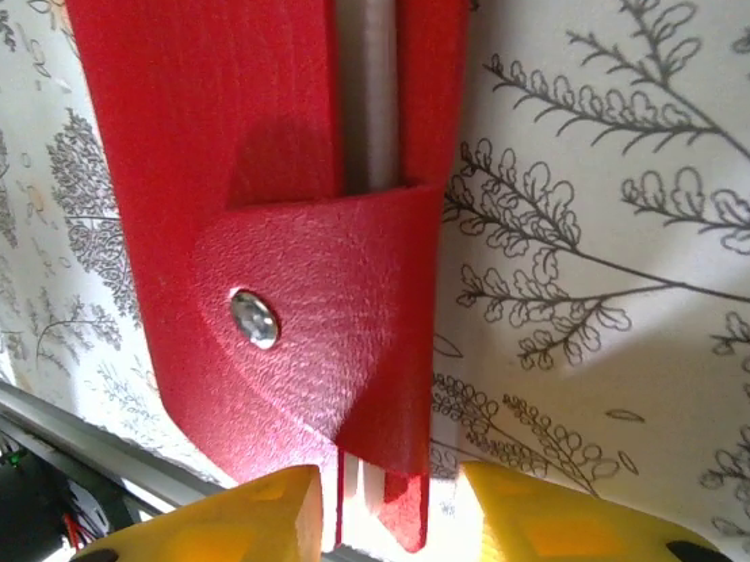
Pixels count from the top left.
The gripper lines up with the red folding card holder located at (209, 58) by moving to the left.
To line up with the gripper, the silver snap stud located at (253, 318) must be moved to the right in this image.
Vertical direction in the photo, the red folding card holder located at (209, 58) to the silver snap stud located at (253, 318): down.
